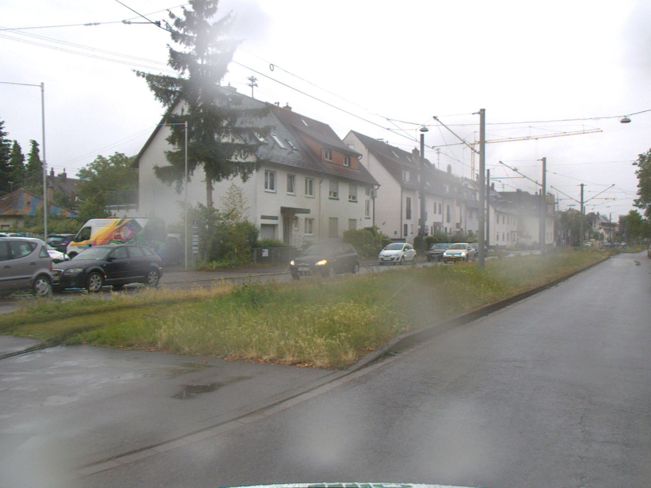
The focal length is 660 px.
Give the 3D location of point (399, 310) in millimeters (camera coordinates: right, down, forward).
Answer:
(1236, 1068, 11006)

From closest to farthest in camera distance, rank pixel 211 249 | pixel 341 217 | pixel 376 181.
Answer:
pixel 211 249
pixel 341 217
pixel 376 181

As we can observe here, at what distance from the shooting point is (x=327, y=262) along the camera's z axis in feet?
89.4

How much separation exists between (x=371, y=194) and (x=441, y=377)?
53414 mm

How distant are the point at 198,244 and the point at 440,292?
2008 centimetres

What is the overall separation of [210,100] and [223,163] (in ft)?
11.9

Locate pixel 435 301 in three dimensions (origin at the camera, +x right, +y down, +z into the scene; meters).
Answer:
(2.27, 1.12, 13.55)

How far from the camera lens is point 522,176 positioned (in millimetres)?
46660

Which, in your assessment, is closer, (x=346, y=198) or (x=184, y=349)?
(x=184, y=349)

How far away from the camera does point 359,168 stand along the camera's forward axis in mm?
59327

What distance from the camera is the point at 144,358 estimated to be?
360 inches

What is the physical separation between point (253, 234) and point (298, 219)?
24.5ft

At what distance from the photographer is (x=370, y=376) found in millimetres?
7230

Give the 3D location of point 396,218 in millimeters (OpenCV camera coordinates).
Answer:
(7371, -2540, 68194)

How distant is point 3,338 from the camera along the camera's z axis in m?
9.73

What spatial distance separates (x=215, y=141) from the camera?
35.4 m

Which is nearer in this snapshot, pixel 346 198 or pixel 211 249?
pixel 211 249

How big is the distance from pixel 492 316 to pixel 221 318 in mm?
6030

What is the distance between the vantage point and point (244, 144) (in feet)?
122

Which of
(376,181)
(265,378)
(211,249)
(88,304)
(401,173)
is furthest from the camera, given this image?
(401,173)

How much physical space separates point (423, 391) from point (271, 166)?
3845cm

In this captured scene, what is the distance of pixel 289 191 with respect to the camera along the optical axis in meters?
46.8

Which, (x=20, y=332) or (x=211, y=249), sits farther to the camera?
(x=211, y=249)
